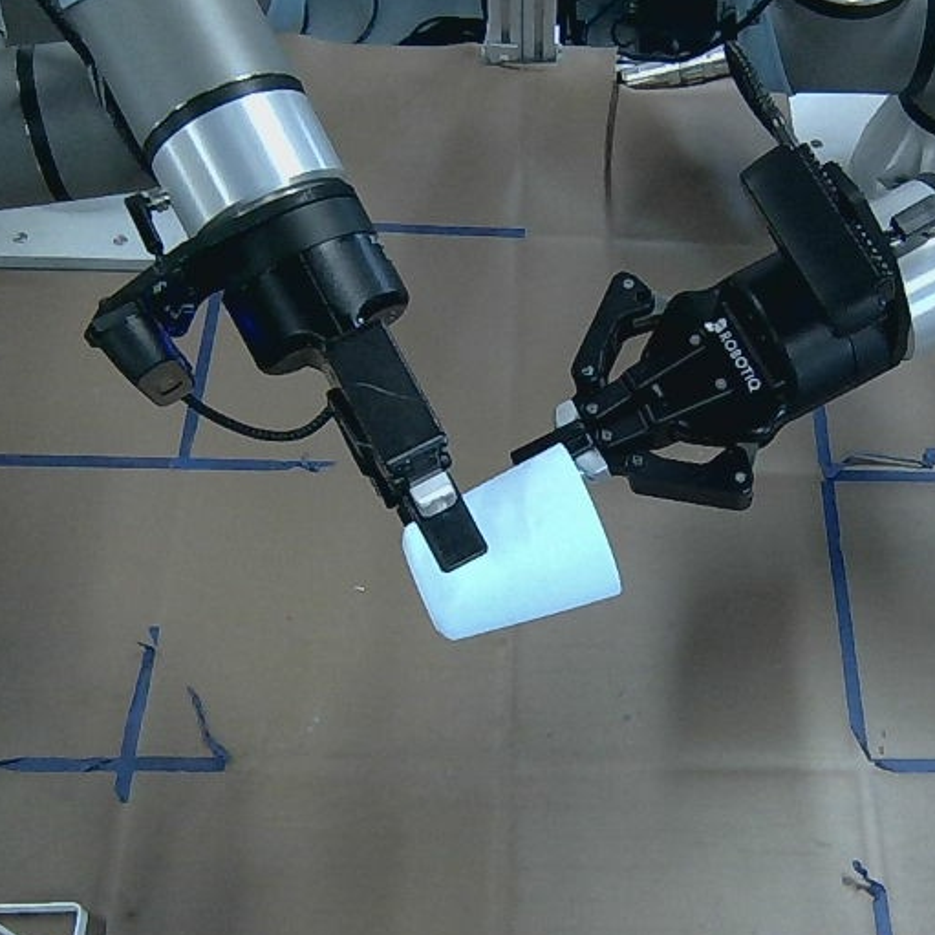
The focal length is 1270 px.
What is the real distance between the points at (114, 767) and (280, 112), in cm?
47.5
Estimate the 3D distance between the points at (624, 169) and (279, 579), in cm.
49.3
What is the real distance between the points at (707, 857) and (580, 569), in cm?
32.9
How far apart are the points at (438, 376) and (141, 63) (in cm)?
47.8
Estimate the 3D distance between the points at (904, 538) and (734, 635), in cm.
15.7
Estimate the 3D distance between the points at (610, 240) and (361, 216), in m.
0.56
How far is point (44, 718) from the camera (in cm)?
85.5
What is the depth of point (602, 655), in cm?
89.6
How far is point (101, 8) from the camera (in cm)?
53.2
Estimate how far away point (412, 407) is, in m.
0.51
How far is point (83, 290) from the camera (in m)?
1.05
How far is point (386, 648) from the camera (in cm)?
89.4
